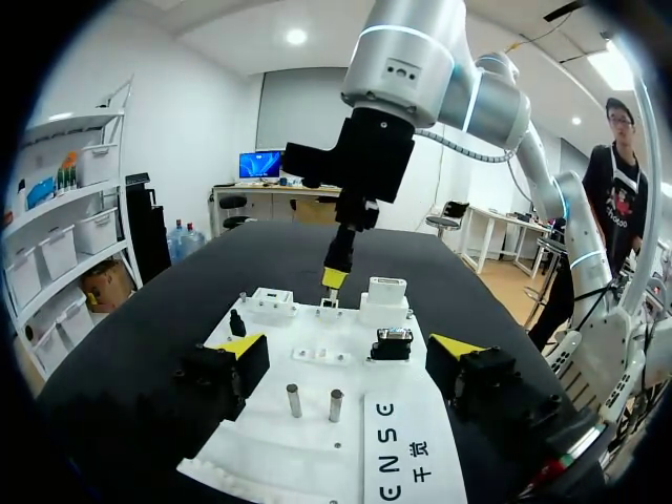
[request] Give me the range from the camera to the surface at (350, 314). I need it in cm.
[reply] 28.9 centimeters.
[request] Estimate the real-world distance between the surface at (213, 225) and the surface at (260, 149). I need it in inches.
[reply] 52.6 inches.
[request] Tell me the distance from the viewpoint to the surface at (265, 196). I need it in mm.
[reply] 2836 millimeters.
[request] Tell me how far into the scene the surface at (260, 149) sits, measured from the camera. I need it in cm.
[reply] 284.7 centimeters.
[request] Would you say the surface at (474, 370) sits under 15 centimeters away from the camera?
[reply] Yes.
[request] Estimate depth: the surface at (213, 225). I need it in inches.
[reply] 94.7 inches.
